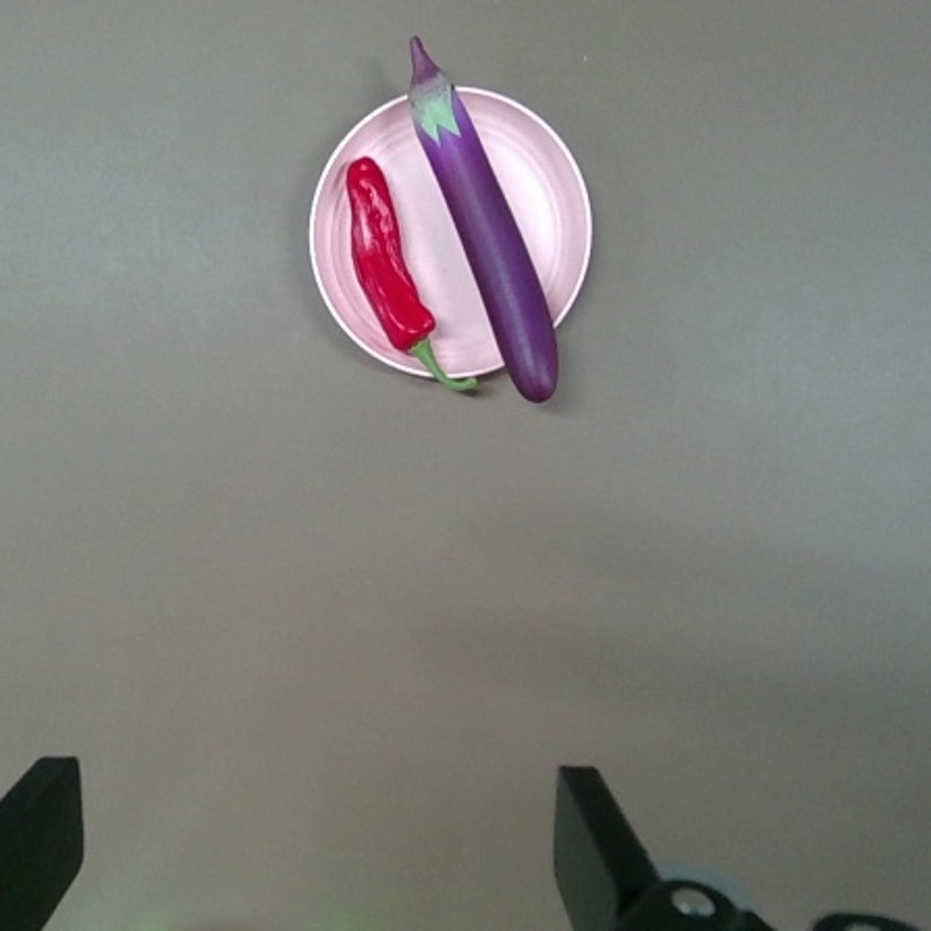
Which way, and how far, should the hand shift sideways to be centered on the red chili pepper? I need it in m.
Right: 0.036m
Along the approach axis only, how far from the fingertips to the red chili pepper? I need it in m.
0.419m
